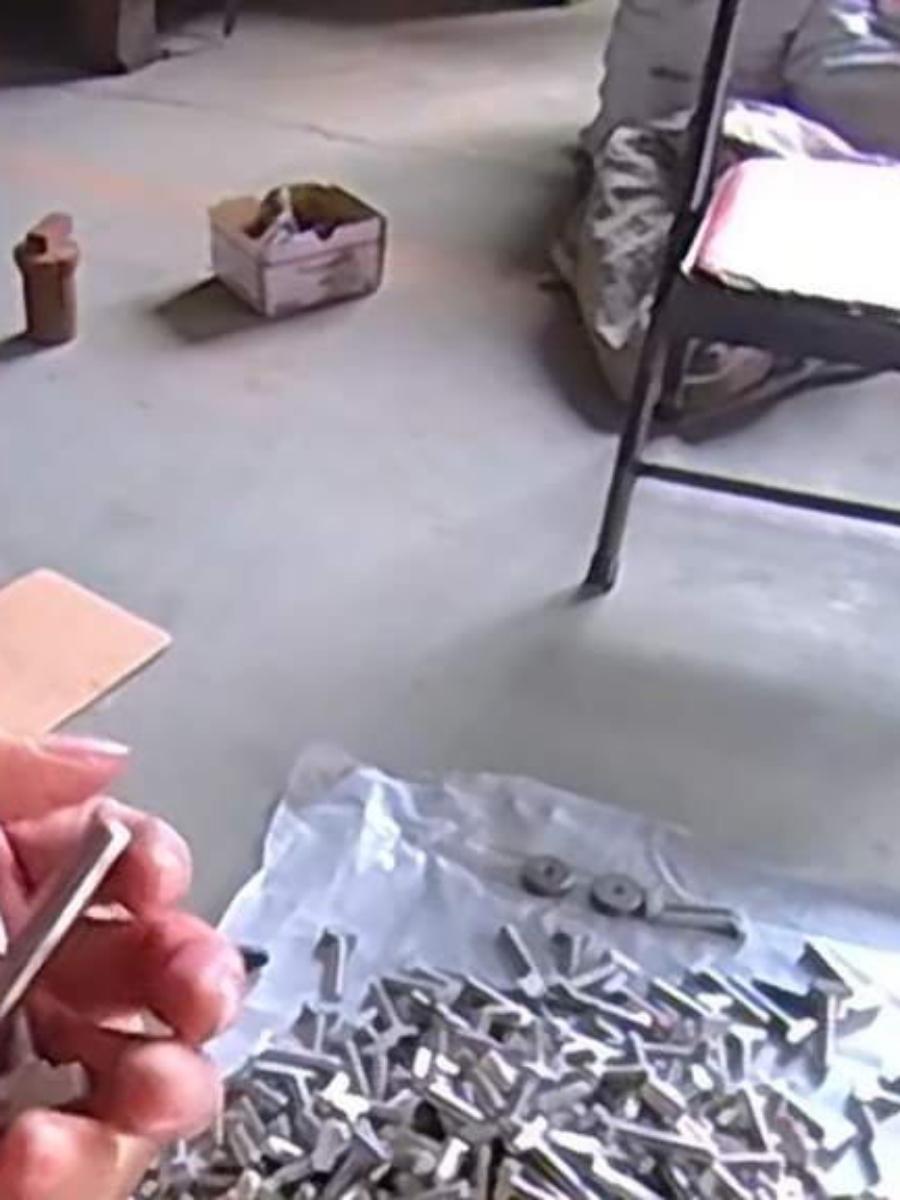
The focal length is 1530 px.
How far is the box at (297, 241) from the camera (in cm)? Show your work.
Edges: (210, 249), (386, 249)
Physical span ≈ 20.0 cm
Span in the image = 386 − 210 = 176 px
Depth = focal length × physical span ÷ span in the image = 1530 × 20.0 ÷ 176 = 173.9 cm
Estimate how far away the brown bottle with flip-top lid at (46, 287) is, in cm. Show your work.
Edges: (47, 214), (46, 346)
Physical span ≈ 13.8 cm
Span in the image = √((47 − 46)² + (346 − 214)²) = 132 px
Depth = focal length × physical span ÷ span in the image = 1530 × 13.8 ÷ 132 = 160.0 cm
